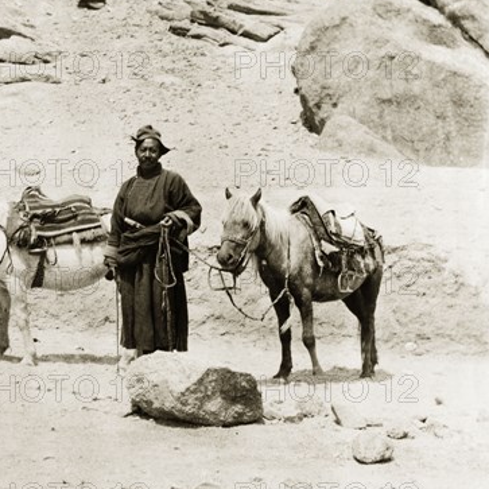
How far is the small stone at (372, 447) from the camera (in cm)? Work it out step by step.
Endpoints: (351, 447), (393, 447)
Physical size ≈ 27.3 cm
Apparent size = 393 − 351 = 42 px
Focal length ≈ 1010 px
Depth = focal length × physical size / apparent size = 1010 × 27.3 / 42 = 656.5 cm
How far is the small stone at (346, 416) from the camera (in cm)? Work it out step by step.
Endpoints: (331, 413), (366, 422)
Physical size ≈ 25.6 cm
Apparent size = √((366 − 331)² + (422 − 413)²) = 36 px
Depth = focal length × physical size / apparent size = 1010 × 25.6 / 36 = 718.2 cm
